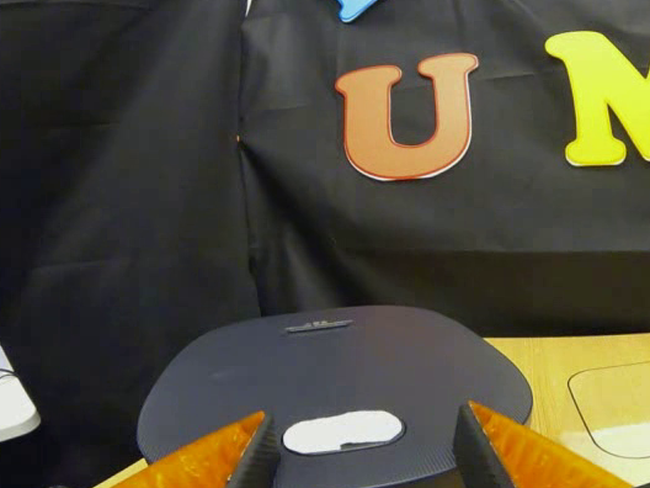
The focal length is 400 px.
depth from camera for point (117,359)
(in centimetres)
Close to 75.4 cm.

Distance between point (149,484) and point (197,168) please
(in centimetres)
Somewhere around 88.3 cm.

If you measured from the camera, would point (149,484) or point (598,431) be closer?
point (149,484)

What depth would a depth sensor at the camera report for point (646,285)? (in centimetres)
The camera is 49.4 cm from point (646,285).

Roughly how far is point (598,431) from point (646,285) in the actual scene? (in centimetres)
About 35.8 cm, straight-line.

